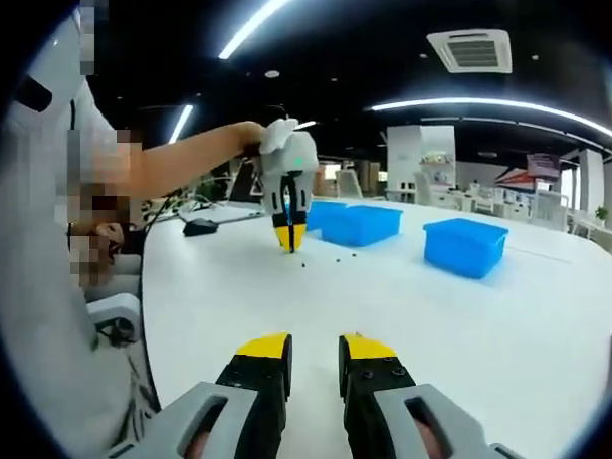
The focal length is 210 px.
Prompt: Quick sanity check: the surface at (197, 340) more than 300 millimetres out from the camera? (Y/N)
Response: N

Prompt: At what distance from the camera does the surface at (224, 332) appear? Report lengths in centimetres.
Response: The surface at (224, 332) sits about 15.9 centimetres away.

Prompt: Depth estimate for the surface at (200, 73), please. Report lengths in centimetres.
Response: It's about 231.5 centimetres away.

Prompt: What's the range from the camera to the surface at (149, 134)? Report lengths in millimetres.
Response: Depth: 3471 millimetres.

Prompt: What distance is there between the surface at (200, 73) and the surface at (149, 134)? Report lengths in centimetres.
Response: Estimated: 225.5 centimetres.

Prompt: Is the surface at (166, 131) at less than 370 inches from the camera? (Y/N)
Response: Y

